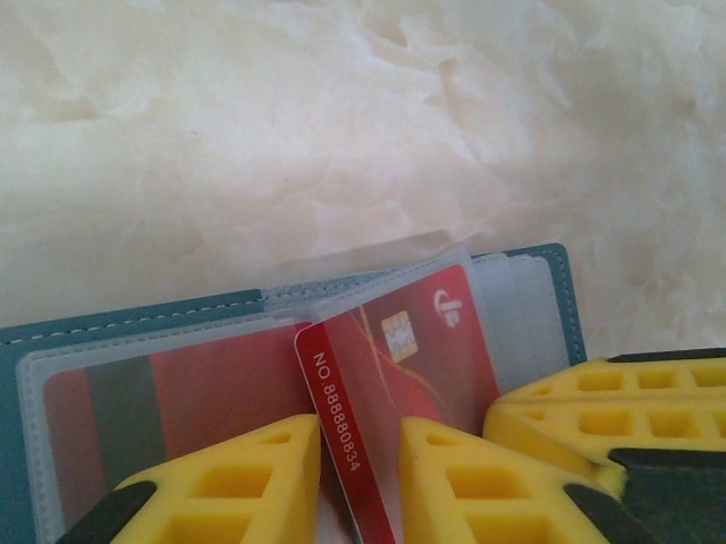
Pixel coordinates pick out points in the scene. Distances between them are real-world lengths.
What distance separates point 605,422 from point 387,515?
0.053 meters

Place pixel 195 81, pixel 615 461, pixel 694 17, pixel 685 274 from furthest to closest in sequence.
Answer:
1. pixel 694 17
2. pixel 685 274
3. pixel 195 81
4. pixel 615 461

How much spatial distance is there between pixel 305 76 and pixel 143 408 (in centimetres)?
8.9

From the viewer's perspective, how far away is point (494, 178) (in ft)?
0.465

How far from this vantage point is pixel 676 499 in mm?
75

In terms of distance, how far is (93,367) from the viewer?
89 millimetres

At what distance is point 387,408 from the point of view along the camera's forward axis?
4.05 inches

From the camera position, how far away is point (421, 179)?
13.0 centimetres

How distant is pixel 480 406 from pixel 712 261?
150 mm

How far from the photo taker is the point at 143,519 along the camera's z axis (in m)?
0.056

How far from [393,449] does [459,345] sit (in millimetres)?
33

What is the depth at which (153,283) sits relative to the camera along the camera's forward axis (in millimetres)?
96

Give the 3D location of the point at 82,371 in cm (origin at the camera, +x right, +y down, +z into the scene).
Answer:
(-5.4, 1.9, 8.8)

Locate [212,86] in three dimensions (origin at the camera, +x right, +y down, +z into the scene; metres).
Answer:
(-0.034, -0.045, 0.106)

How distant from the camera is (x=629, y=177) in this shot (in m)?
0.173

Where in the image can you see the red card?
(340, 419)

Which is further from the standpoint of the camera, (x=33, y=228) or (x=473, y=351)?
(x=473, y=351)

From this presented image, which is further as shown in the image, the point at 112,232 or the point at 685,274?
the point at 685,274
